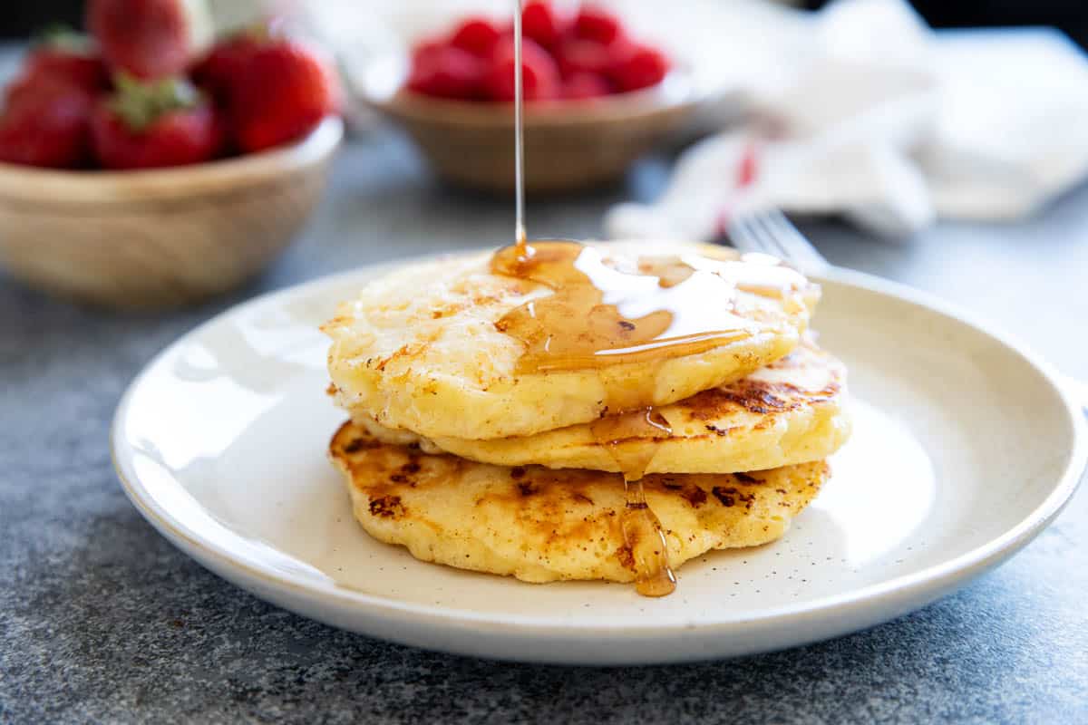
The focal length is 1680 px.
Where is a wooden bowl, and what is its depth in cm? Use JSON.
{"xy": [546, 131], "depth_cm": 58.2}
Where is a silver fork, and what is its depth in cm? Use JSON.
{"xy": [776, 240], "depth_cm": 53.3}
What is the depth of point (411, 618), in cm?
31.5
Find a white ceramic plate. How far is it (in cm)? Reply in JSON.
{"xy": [818, 581], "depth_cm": 35.0}
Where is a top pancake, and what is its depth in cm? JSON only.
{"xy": [474, 364], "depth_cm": 35.4}
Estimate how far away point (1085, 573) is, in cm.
37.7
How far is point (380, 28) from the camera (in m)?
0.699
